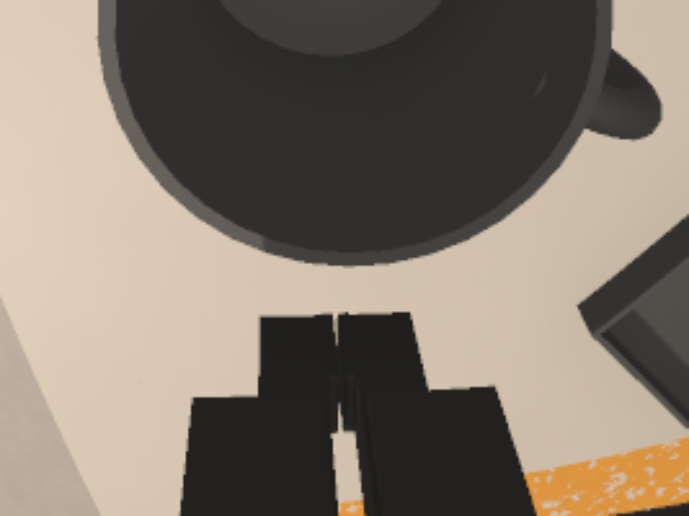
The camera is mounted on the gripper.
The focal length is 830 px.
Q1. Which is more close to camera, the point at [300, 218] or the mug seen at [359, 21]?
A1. That would be the point at [300, 218].

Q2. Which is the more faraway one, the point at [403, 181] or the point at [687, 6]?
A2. The point at [687, 6] is further.

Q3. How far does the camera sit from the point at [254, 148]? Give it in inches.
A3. Looks like 6.9in.

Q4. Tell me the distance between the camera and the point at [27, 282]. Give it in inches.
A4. The point at [27, 282] sits about 11.3in away.

